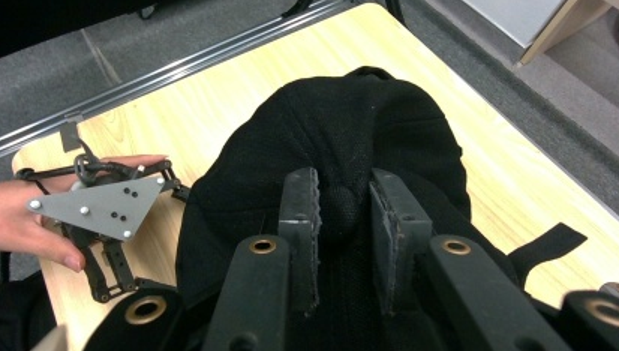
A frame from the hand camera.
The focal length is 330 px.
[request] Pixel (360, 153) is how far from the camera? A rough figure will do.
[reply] 120 millimetres, roughly.
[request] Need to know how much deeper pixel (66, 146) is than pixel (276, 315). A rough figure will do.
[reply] 368 millimetres farther.
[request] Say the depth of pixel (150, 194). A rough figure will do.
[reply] Around 277 millimetres.
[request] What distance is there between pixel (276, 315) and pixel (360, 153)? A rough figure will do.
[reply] Roughly 77 millimetres in a straight line.
